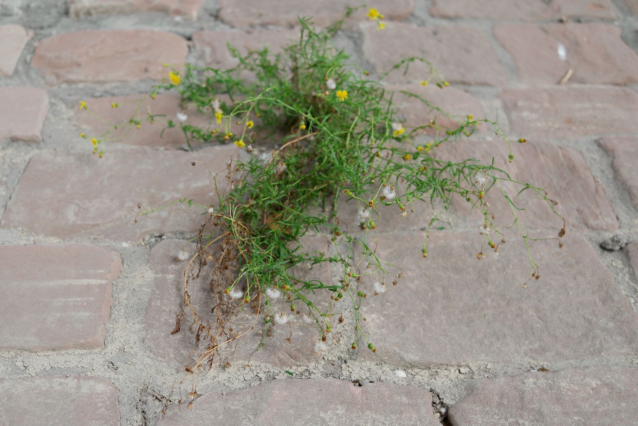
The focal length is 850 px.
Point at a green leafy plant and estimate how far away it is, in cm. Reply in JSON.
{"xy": [316, 177], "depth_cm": 84.8}
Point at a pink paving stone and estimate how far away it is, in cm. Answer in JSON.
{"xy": [148, 129], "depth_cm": 96.0}
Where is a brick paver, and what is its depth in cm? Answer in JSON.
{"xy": [203, 301], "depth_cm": 79.9}
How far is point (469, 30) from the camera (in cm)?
112.9
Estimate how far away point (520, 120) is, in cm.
99.5
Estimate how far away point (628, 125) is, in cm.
99.9
